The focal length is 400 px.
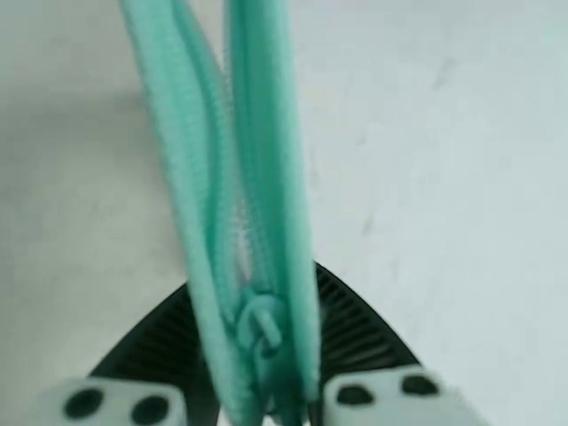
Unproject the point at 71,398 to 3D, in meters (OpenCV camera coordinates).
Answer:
(-0.040, 0.034, 0.073)

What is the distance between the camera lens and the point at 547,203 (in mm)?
267

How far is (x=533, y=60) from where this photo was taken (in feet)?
0.848

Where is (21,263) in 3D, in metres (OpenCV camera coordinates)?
(-0.153, 0.028, 0.227)

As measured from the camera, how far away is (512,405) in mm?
275

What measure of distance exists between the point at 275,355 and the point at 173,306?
0.030m

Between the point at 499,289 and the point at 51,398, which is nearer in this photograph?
the point at 51,398

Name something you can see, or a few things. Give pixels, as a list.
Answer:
- mint-zippered pouch (258,133)

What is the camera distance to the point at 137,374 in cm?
8.6

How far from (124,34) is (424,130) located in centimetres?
18.6

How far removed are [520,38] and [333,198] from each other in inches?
6.23

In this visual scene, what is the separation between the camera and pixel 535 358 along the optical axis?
275mm

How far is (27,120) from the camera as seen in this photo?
22.3cm

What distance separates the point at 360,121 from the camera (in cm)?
24.7

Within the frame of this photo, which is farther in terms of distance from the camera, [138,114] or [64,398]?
[138,114]

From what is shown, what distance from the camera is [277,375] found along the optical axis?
9.7cm

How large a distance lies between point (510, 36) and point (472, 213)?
11.5 centimetres
